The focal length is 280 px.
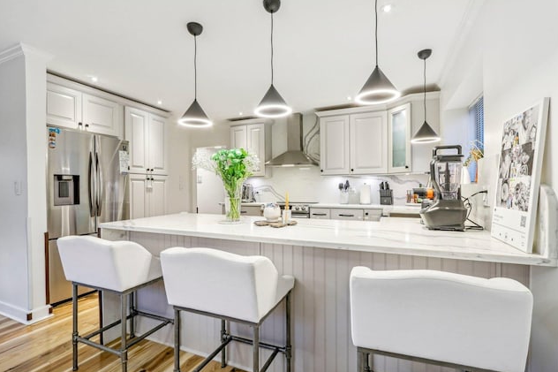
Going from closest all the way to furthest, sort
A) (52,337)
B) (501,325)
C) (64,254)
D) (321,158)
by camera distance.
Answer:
(501,325)
(64,254)
(52,337)
(321,158)

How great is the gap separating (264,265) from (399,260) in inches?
27.3

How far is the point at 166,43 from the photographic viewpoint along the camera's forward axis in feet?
7.87

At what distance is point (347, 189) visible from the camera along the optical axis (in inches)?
173

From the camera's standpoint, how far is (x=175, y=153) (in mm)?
5016

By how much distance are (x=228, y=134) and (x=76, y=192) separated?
2738 millimetres

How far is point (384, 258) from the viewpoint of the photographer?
1439mm

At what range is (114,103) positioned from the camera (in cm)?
361

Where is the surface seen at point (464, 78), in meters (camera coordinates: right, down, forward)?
(1.55, -0.90, 2.33)

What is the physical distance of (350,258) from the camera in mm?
1518

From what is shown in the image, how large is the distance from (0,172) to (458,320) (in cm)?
380

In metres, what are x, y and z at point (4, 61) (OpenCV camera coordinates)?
(-2.57, -1.17, 2.61)

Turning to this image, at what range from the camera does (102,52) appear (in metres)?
2.55

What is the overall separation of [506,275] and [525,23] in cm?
114

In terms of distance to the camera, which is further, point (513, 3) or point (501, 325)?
point (513, 3)

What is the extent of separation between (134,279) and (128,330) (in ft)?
2.98

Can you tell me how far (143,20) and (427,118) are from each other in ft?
10.8

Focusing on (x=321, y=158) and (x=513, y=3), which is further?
(x=321, y=158)

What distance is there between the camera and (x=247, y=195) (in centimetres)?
487

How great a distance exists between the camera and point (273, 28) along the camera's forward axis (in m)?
2.20

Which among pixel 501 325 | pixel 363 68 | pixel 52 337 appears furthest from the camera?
pixel 363 68

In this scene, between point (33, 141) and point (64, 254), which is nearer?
point (64, 254)

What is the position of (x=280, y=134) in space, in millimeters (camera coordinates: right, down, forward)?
(24, -908, 4940)
